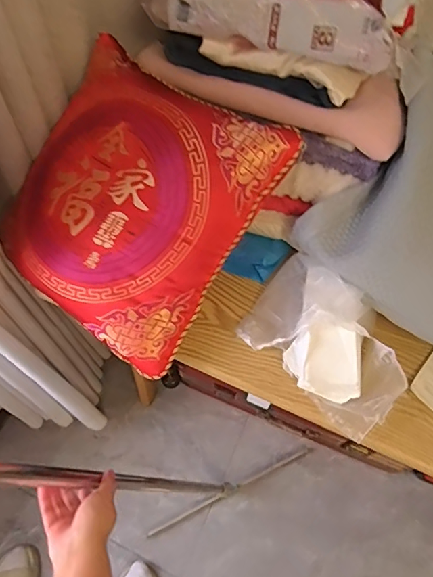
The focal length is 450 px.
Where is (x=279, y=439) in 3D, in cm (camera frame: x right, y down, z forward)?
(17.1, 40.9, 126.6)

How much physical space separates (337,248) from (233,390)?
678mm

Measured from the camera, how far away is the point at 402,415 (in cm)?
65.8

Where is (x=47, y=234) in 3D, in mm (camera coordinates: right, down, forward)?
(-242, -78, 645)

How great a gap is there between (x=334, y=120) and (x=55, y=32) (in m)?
0.423

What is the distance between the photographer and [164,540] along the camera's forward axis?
1.184 m

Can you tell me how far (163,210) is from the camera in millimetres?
595

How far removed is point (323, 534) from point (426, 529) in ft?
0.848

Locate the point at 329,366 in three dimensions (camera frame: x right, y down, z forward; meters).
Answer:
(0.151, 0.103, 0.611)

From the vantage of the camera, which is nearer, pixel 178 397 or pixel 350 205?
pixel 350 205

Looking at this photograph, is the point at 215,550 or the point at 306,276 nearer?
the point at 306,276

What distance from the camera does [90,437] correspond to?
129.3 centimetres

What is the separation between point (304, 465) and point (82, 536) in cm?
87.4

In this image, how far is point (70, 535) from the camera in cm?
51.0

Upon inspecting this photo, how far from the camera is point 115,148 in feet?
2.016

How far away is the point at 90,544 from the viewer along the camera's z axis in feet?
1.626

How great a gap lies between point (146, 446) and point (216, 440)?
19.4cm

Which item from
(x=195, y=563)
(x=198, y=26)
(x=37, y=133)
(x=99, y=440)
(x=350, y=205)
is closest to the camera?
(x=198, y=26)

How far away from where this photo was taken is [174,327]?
635 mm

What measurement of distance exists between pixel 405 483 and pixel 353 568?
0.800 ft

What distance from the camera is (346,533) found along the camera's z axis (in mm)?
1203

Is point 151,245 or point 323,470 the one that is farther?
point 323,470

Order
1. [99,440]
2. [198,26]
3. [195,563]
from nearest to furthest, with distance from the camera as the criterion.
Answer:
1. [198,26]
2. [195,563]
3. [99,440]
